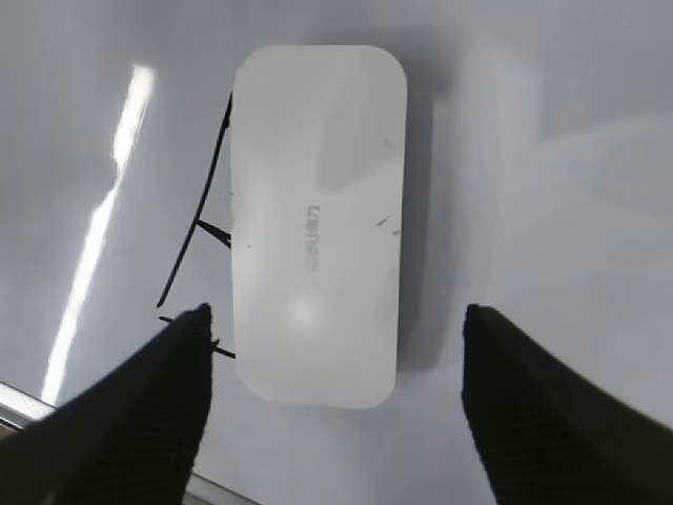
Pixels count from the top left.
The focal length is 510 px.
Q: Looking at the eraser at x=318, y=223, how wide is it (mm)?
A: 60 mm
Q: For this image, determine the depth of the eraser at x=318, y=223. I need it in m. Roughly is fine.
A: 0.18 m
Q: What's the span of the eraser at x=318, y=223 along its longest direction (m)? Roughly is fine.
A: 0.13 m
